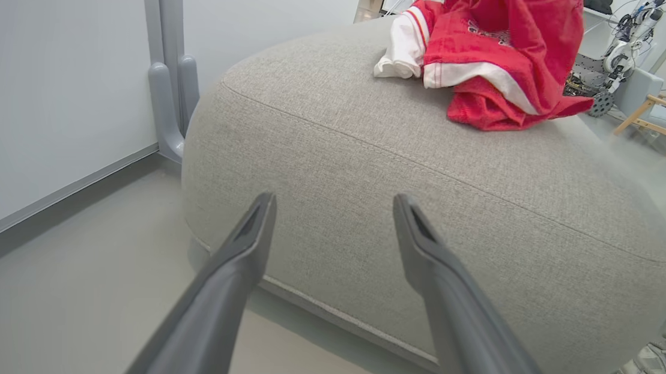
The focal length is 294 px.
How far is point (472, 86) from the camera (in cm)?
27.7
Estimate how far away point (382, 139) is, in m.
0.270
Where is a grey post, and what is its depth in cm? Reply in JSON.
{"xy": [167, 100], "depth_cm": 53.8}
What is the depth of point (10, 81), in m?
0.325
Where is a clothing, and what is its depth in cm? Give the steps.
Pixel: (500, 53)
Edges: (383, 55), (576, 55)
Apparent span = 576 − 383 = 193 px
True span ≈ 18.8 cm
Distance from the camera = focal length × true span / apparent span = 294 × 18.8 / 193 = 28.6 cm
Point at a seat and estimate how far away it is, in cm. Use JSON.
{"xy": [421, 178], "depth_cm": 25.8}
